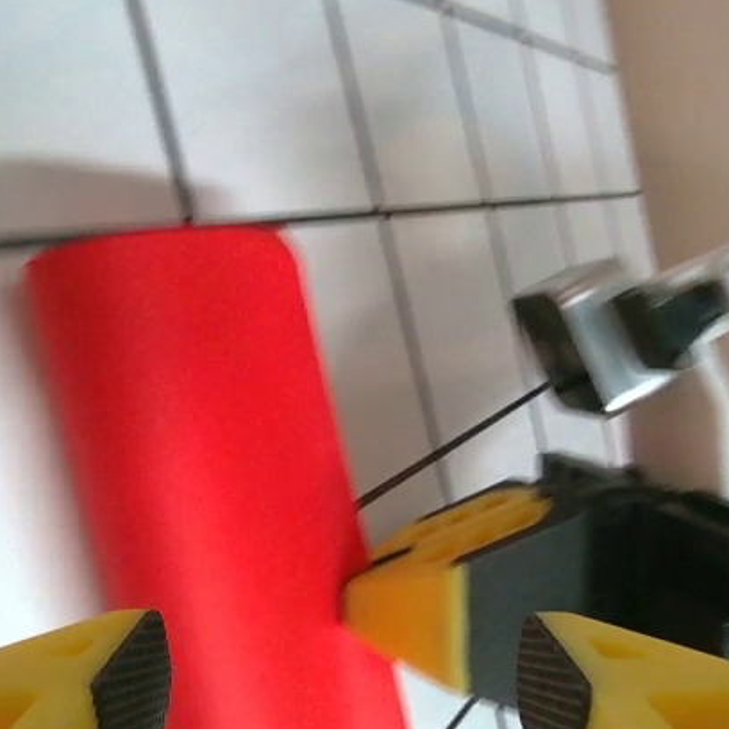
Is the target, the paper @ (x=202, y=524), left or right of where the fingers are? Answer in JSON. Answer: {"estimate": "left"}
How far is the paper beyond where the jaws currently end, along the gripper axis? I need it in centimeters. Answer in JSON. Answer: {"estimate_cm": 6.5}
